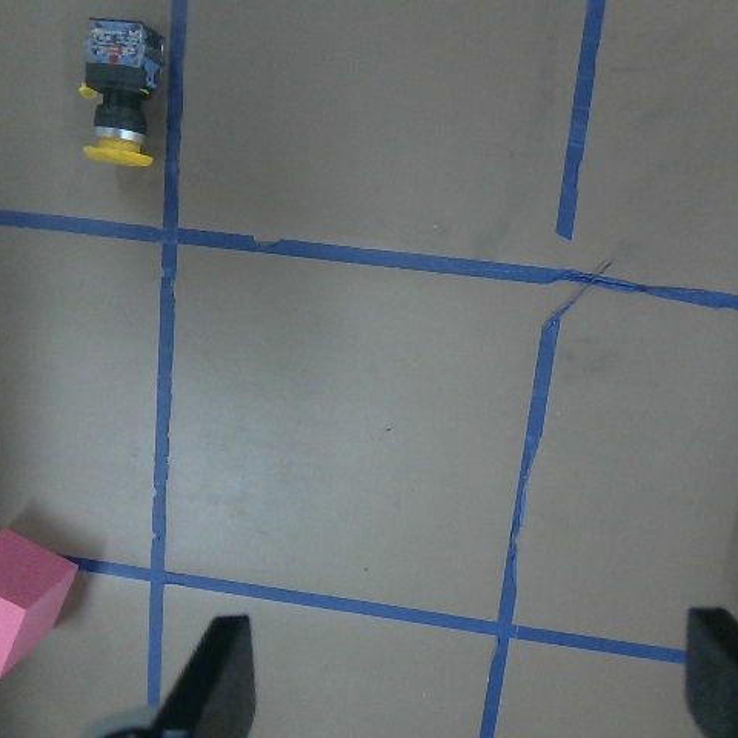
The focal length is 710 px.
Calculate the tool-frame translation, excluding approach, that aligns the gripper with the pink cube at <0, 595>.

Left 273 millimetres, then down 113 millimetres.

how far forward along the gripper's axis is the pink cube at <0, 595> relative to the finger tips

274 millimetres.

